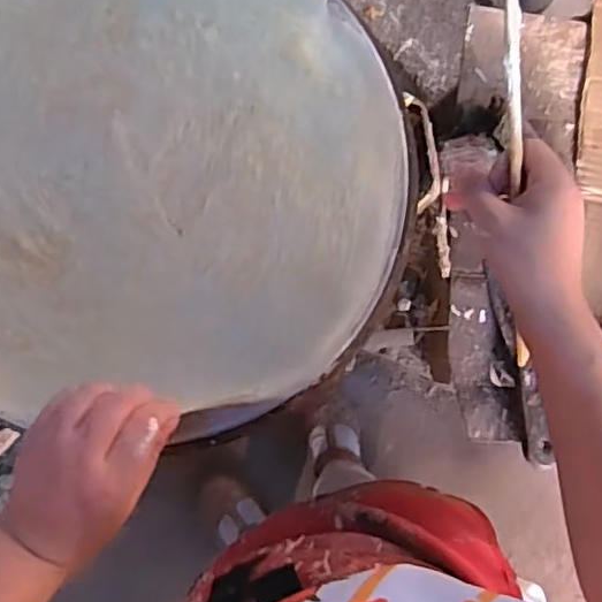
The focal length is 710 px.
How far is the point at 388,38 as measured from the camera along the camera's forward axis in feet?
3.27

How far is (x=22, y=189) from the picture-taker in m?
0.51

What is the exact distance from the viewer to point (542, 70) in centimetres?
63.6

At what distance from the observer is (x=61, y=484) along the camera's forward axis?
1.396 feet

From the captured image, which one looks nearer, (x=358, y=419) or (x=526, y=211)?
(x=526, y=211)

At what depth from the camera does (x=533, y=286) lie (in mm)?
411

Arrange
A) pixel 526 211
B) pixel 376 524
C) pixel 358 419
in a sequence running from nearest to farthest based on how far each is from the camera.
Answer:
1. pixel 526 211
2. pixel 376 524
3. pixel 358 419

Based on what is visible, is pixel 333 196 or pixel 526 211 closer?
pixel 526 211

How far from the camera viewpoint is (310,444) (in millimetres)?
1312

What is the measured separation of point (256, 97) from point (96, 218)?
0.456ft

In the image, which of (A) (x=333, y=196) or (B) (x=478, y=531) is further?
(B) (x=478, y=531)

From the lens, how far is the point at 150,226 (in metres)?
0.50

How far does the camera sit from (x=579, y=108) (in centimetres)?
63.6

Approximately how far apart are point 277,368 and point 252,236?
3.70 inches

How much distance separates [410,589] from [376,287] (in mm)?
236

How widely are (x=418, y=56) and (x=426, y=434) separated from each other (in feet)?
2.37

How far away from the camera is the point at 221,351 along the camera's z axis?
1.609 feet

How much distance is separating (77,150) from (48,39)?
8.1 centimetres

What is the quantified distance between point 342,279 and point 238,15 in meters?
0.20

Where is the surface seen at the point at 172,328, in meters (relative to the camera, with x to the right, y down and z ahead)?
(-0.086, 0.018, 0.497)

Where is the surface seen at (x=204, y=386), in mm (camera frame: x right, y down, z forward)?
(-62, 56, 485)

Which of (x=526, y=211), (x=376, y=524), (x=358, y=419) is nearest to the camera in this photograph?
(x=526, y=211)

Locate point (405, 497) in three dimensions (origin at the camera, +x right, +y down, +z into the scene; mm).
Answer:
(112, 207, 753)
